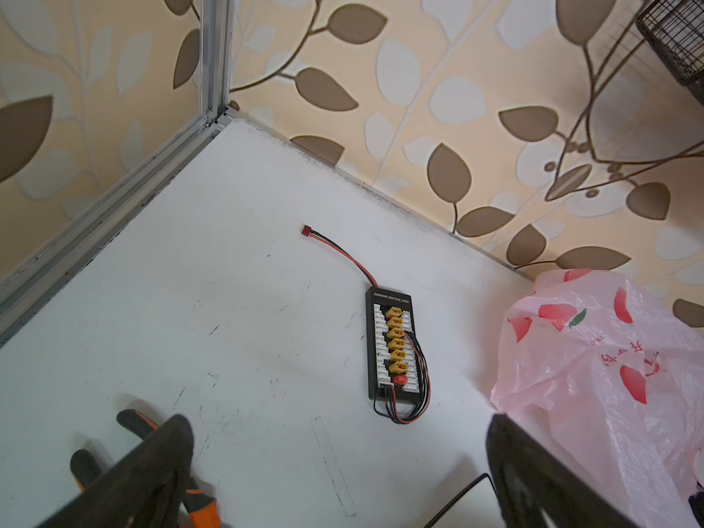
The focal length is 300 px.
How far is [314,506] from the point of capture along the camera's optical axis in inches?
10.99

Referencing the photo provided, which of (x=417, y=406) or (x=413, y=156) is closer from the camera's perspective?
(x=417, y=406)

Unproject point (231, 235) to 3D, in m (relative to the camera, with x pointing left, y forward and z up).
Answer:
(0.162, 0.387, 0.036)

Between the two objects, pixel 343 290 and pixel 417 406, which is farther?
pixel 343 290

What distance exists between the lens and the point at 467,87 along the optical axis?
1.459ft

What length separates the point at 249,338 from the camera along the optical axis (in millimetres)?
331

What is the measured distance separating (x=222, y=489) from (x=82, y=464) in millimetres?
110

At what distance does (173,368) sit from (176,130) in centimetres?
38.3

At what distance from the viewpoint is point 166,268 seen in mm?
331

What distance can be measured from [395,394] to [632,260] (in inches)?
21.77

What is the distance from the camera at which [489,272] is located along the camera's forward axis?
0.581m

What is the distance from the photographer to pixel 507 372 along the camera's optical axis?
0.390 meters

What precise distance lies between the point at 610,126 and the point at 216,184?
0.574 metres

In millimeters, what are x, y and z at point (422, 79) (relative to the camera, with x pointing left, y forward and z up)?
(-105, 449, 260)

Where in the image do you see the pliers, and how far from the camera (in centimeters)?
(198, 505), 23.3 centimeters

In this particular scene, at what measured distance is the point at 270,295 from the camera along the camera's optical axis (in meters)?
0.368

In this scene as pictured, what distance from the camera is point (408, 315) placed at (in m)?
0.420

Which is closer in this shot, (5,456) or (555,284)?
(5,456)
